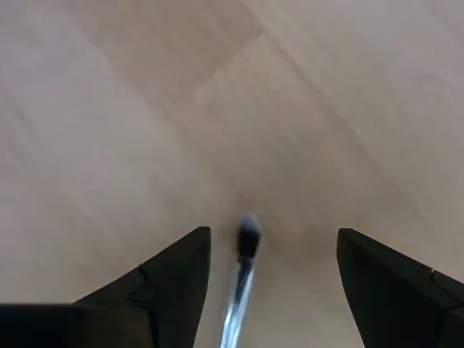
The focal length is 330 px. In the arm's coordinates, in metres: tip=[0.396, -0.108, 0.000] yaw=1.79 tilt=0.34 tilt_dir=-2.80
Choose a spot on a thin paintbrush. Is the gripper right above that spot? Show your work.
Thin paintbrush: at (240, 277)
Spot straight below the gripper: (272, 239)
Offset right in the picture ≈ -0.012 m
Offset up in the picture ≈ -0.014 m
Picture right, in the arm's axes = (cos(yaw), sin(yaw)) = (cos(1.79), sin(1.79)) = (-0.217, 0.976)
Picture up, in the arm's axes = (-sin(yaw), cos(yaw)) = (-0.976, -0.217)
Move = offset right * picture right + offset up * picture up = -0.012 * (-0.217, 0.976) + (-0.014) * (-0.976, -0.217) = (0.016, -0.009) m
New position = tip + move = (0.396, -0.108) + (0.016, -0.009) = (0.412, -0.117) m
Distance to move = sqrt(0.016^2 + (-0.009)^2) = 0.018 m
Lined up (within 0.02 m)? 0.018 < 0.02, so yes
